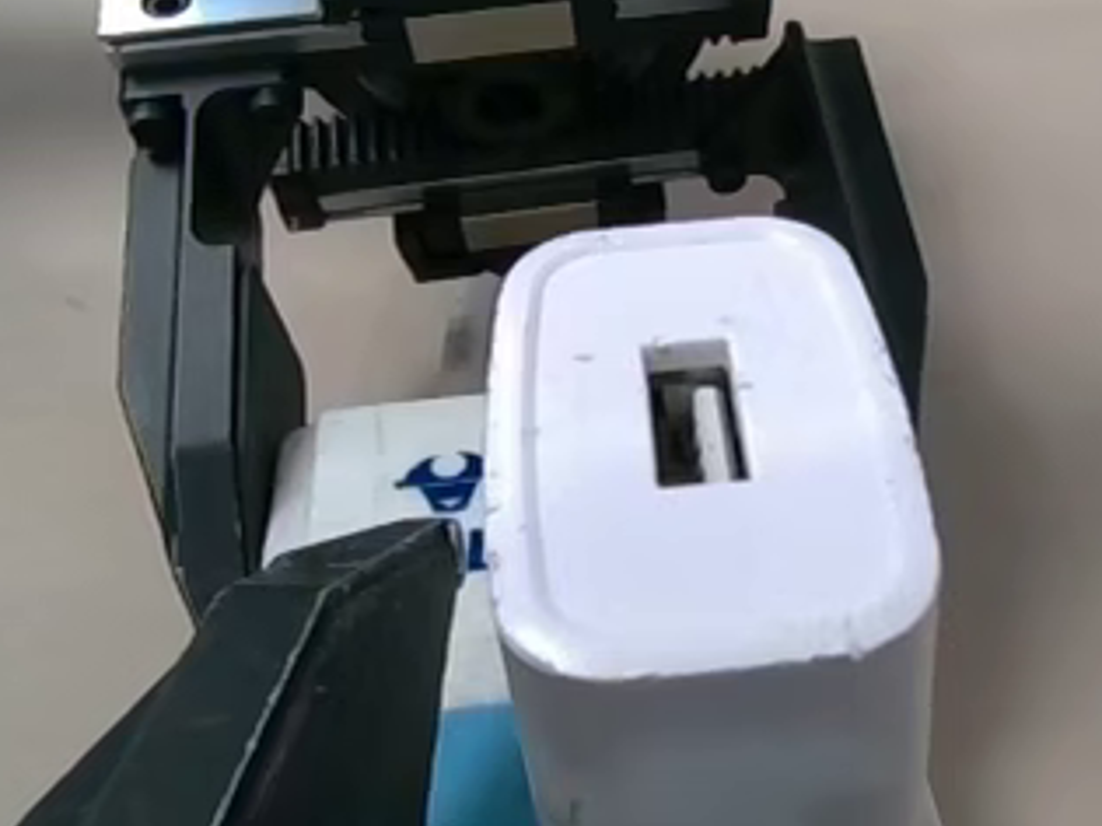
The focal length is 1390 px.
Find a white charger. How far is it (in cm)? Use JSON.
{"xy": [711, 512], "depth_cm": 8.7}
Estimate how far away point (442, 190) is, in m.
0.175
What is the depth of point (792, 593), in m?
0.082
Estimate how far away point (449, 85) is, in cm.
16.9
